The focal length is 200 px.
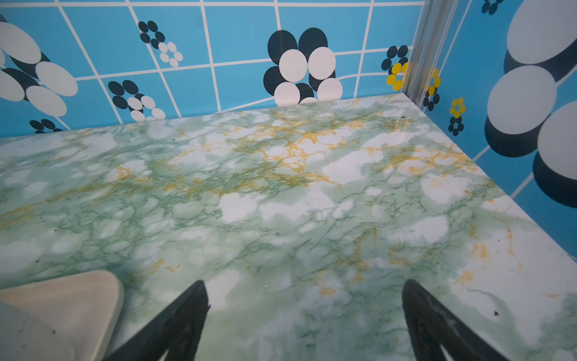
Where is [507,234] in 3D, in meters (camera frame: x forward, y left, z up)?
(0.196, -0.197, -0.055)

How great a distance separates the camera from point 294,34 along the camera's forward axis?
0.36m

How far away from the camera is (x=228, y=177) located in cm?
26.9

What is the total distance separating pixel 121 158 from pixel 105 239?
147mm

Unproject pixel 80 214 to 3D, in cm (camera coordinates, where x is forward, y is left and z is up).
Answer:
(24.1, 26.8, -4.4)

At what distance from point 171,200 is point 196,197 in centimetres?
3.1

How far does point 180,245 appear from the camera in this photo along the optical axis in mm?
206

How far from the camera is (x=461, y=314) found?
0.15 metres

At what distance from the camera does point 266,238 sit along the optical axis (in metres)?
0.21

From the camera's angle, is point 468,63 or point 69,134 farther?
point 69,134

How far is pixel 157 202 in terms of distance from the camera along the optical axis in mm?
246

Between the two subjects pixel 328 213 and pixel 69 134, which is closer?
pixel 328 213

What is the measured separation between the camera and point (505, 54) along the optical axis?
269 mm

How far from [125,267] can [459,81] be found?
514mm

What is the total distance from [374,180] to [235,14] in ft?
1.11

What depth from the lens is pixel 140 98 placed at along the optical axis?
0.40m

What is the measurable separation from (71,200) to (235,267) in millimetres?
247

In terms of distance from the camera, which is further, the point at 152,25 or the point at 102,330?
the point at 152,25

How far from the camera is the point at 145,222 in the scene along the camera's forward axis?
0.747 feet

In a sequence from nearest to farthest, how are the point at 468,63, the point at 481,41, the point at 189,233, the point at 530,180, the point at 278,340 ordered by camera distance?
1. the point at 278,340
2. the point at 189,233
3. the point at 530,180
4. the point at 481,41
5. the point at 468,63

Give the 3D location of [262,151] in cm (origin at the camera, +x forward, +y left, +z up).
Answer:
(30.2, 6.3, 3.3)

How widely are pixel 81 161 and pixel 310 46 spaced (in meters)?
0.41

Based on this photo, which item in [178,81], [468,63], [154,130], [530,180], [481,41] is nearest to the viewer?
[530,180]
